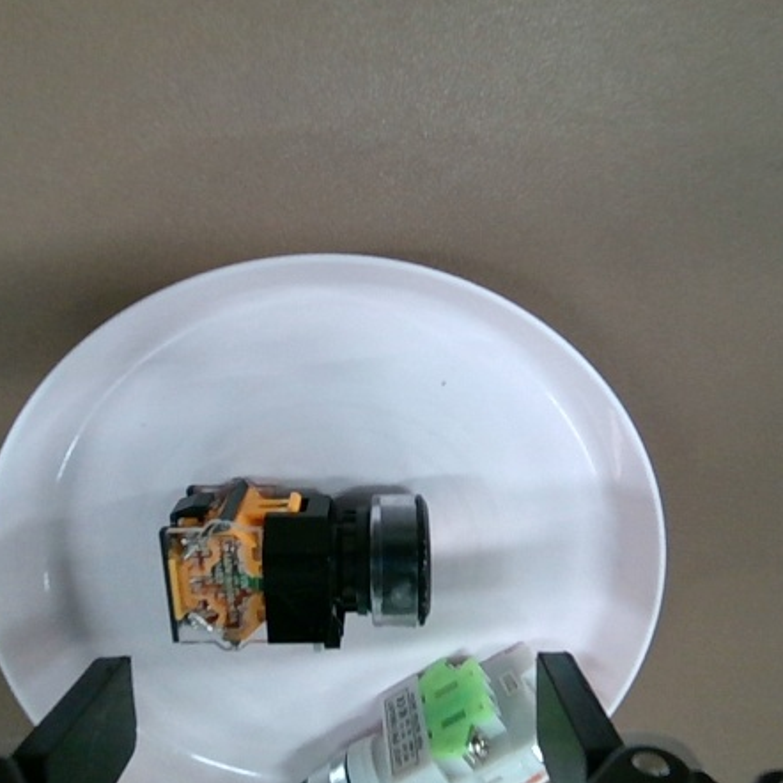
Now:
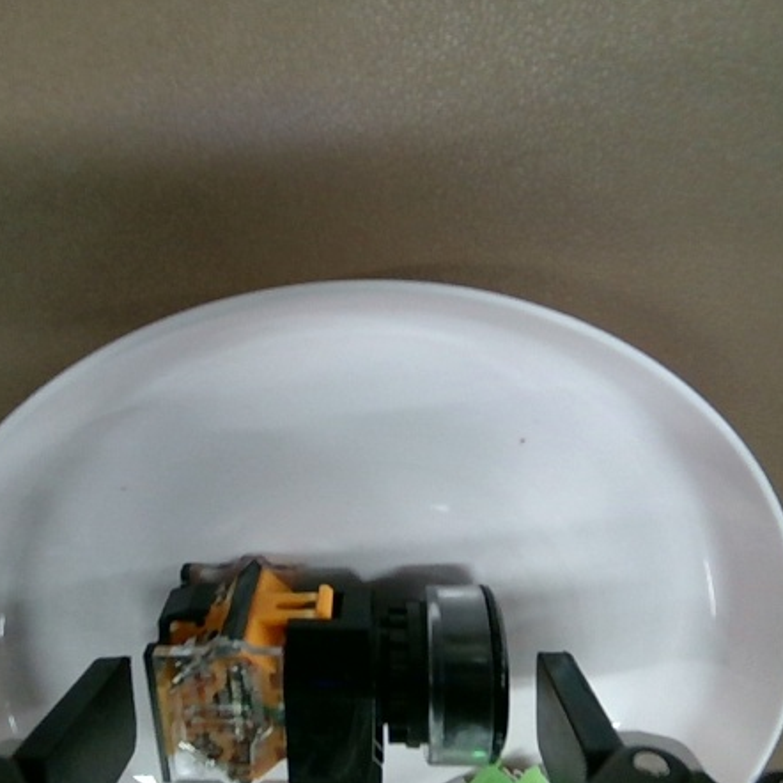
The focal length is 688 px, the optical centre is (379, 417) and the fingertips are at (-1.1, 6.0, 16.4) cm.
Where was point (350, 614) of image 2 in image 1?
[313, 510]
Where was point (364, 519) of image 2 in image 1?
[326, 447]
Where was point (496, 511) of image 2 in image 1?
[428, 440]
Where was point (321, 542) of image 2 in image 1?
[294, 467]
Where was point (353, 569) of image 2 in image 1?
[318, 488]
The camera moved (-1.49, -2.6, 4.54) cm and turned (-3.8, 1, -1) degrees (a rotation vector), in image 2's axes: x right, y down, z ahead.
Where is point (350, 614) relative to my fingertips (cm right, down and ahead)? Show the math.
Same point in image 1: (313, 510)
Lens distortion: small
Corrected for the turn = (313, 510) rotated by (3.8, -1, 1) degrees = (300, 463)
Disparity in y = 463 - 614 = -151 px
Pixels from centre = 463 - 417 = 46 px
Depth = (focal length × move down - pixels from centre × move ahead) / disparity = (688 × (-2.6) - 46 × 4.54) / (-151) = (-1788.8 - 208.84) / (-151) = -1997.64 / (-151) = 13.2 cm
Right of the camera = (x - centre x) × depth / focal length = (350 - 379) × 13.2 / 688 = -0.6 cm
Down from the camera = (y - centre y) × depth / focal length = (614 - 417) × 13.2 / 688 = 3.8 cm
Offset = (right, down, depth) - fingertips = (-0.6, 3.8, 13.2) - (-1.1, 6.0, 16.4) = (0.5, -2.2, -3.2) cm
Would the fingertips close on that exact spot? no
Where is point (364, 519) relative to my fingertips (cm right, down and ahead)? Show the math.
Same point in image 1: (326, 447)
Lens distortion: small
Corrected for the turn = (326, 447) rotated by (3.8, -1, 1) degrees = (314, 400)
Disparity in y = 400 - 519 = -119 px
Pixels from centre = 400 - 417 = -17 px
Depth = (focal length × move down - pixels from centre × move ahead) / disparity = (688 × (-2.6) - (-17) × 4.54) / (-119) = (-1788.8 - (-77.18)) / (-119) = -1711.62 / (-119) = 14.4 cm
Right of the camera = (x - centre x) × depth / focal length = (364 - 379) × 14.4 / 688 = -0.3 cm
Down from the camera = (y - centre y) × depth / focal length = (519 - 417) × 14.4 / 688 = 2.1 cm
Offset = (right, down, depth) - fingertips = (-0.3, 2.1, 14.4) - (-1.1, 6.0, 16.4) = (0.8, -3.9, -2.0) cm
Would the fingertips close on that exact spot? no
